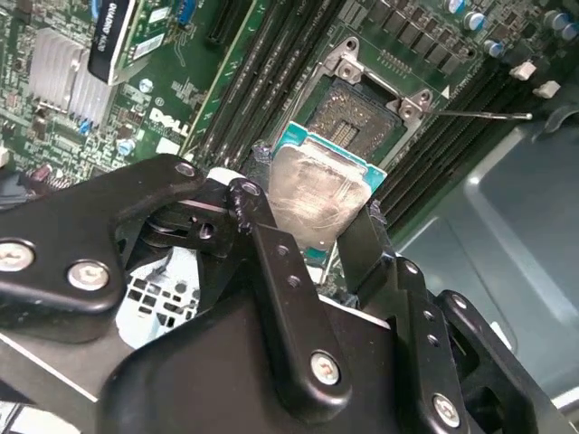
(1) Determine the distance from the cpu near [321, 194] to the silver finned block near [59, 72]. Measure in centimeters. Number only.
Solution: 17.3
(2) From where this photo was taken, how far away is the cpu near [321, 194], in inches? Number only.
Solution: 5.7
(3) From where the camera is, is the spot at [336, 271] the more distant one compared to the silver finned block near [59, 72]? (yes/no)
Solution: yes
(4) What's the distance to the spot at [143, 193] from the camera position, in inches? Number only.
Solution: 3.4
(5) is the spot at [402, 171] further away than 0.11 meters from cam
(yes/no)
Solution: yes
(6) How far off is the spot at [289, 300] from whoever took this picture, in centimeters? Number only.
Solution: 7.3
